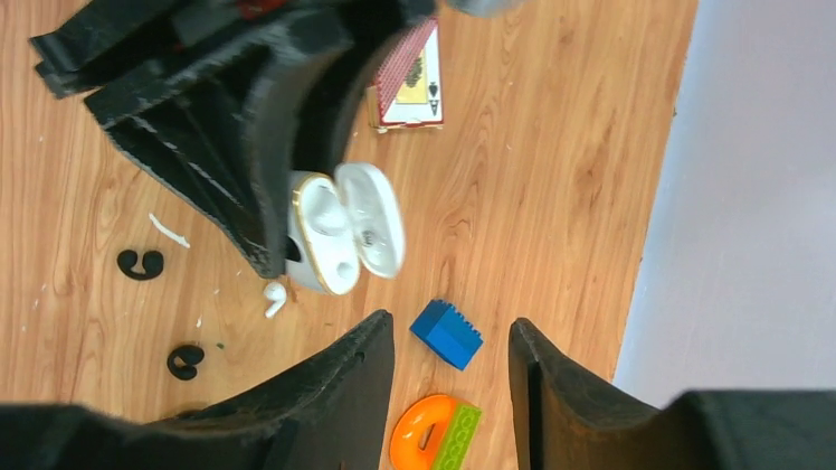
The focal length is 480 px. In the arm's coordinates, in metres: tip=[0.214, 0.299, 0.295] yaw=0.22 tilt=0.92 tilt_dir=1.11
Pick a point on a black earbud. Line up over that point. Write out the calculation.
Black earbud: pixel (152, 260)
Where the gripper would land: (350, 282)
Error right in the picture ≈ -0.054 m
Error up in the picture ≈ -0.013 m, after correcting for the viewing angle (in raw pixels, the point is above the landing spot)
Picture right, in the arm's axes = (cos(yaw), sin(yaw)) = (cos(0.22), sin(0.22)) = (0.976, 0.218)
Picture up, in the arm's axes = (-sin(yaw), cos(yaw)) = (-0.218, 0.976)
Move = error right · picture right + error up · picture up = -0.054 · (0.976, 0.218) + (-0.013) · (-0.218, 0.976) = (-0.050, -0.024) m
Goal = tip + move = (0.214, 0.299) + (-0.050, -0.024) = (0.164, 0.275) m
Length of the move = √((-0.050)² + (-0.024)²) = 0.055 m
Lined up before the move (within 0.02 m)? 0.055 ≥ 0.02, so no
